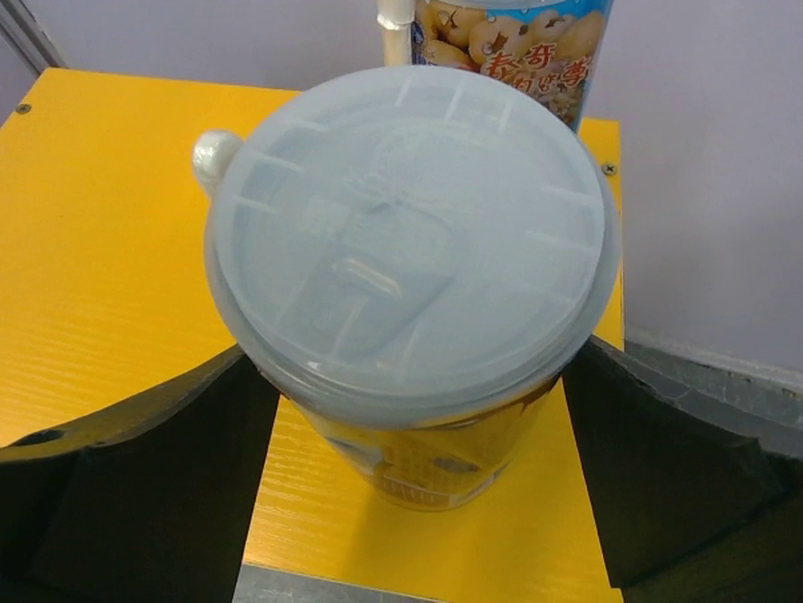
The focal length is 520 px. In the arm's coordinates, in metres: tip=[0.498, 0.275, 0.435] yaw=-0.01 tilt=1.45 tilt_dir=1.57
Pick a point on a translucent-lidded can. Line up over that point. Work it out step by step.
Translucent-lidded can: at (414, 236)
Where the gripper would land: (420, 343)
Error right in the image ~ 0.001 m
Error up in the image ~ -0.015 m, after correcting for the viewing angle (in raw pixels, the point is above the landing spot)
Image right, in the arm's axes = (cos(yaw), sin(yaw)) = (cos(-0.01), sin(-0.01)) = (1.000, -0.010)
Image up, in the arm's axes = (-sin(yaw), cos(yaw)) = (0.010, 1.000)
Move = error right * image right + error up * image up = 0.001 * (1.000, -0.010) + (-0.015) * (0.010, 1.000) = (0.001, -0.015) m
New position = tip + move = (0.498, 0.275) + (0.001, -0.015) = (0.499, 0.260) m
Distance to move = sqrt(0.001**2 + (-0.015)**2) = 0.015 m
Lined up already (within 0.02 m)? 0.015 < 0.02, so yes
